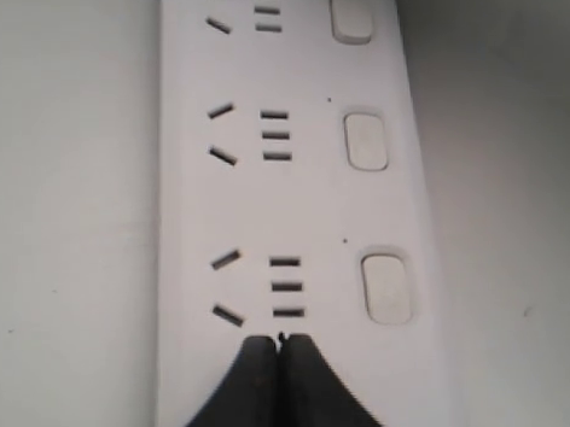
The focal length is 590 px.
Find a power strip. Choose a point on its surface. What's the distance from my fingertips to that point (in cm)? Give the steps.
Where the fingertips would meet: at (279, 404), depth ≈ 12.0 cm
Power strip: at (295, 223), depth ≈ 14.8 cm
Ahead = object depth - fingertip depth = 14.8 - 12.0 = 2.8 cm
Right of the fingertips ≈ 0.4 cm
Down from the fingertips ≈ -3.7 cm
Distance = √(ahead² + right² + down²) = √(2.8² + 0.4² + (-3.7)²) = 4.7 cm
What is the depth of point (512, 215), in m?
0.188
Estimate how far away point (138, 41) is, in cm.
18.6
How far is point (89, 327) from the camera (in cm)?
15.0
